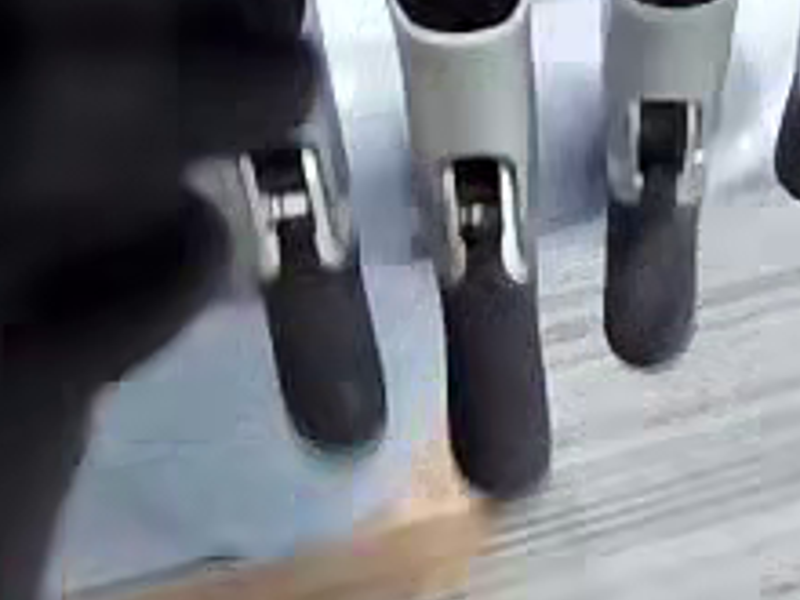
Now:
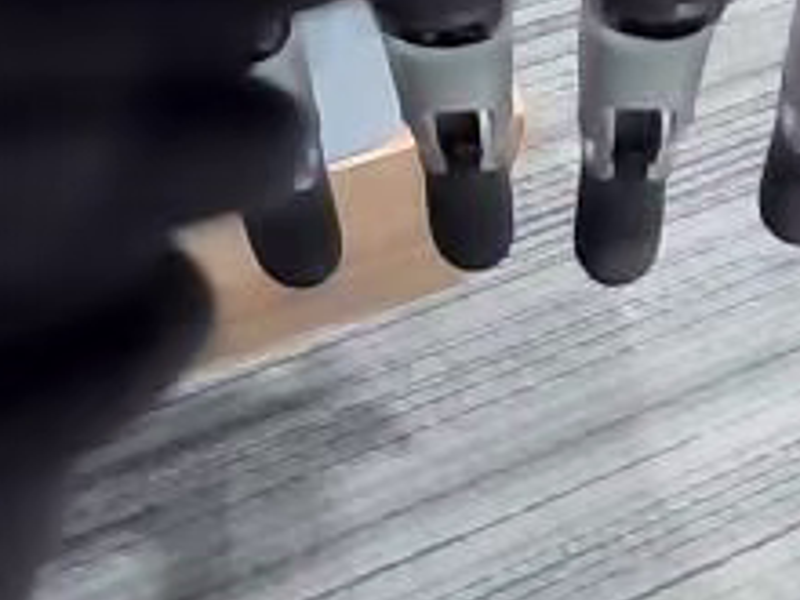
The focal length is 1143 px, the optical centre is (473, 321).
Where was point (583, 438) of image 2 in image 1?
out of view
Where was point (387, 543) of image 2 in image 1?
out of view
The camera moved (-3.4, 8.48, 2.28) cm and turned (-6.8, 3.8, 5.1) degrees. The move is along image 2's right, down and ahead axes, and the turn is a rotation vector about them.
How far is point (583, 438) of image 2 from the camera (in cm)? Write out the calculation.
Same point in image 1: out of view, so can't triangulate
Estimated depth ≈ 55.8 cm
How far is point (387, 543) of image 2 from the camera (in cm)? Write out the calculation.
Same point in image 1: out of view, so can't triangulate
Estimated depth ≈ 53.1 cm
